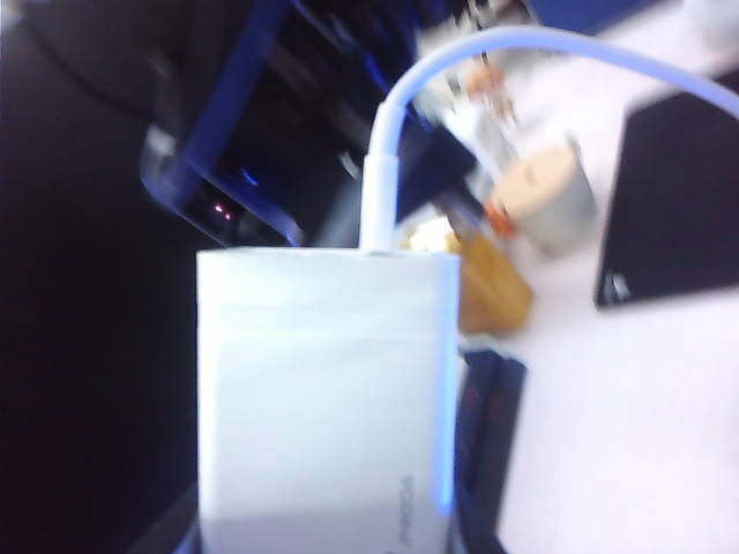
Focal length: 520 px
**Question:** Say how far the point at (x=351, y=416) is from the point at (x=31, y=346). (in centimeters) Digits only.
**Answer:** 32.9

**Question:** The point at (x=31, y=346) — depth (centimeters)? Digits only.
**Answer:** 32.8

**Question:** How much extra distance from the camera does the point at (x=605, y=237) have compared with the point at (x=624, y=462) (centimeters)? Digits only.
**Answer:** 15.1

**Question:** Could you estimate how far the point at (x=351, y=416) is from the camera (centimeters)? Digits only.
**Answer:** 7.8

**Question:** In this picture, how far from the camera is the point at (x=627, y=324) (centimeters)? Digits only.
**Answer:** 47.1

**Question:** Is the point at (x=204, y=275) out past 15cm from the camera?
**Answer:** no

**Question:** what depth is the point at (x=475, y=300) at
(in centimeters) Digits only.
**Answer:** 53.9

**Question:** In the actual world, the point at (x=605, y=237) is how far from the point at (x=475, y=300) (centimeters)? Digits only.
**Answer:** 15.3

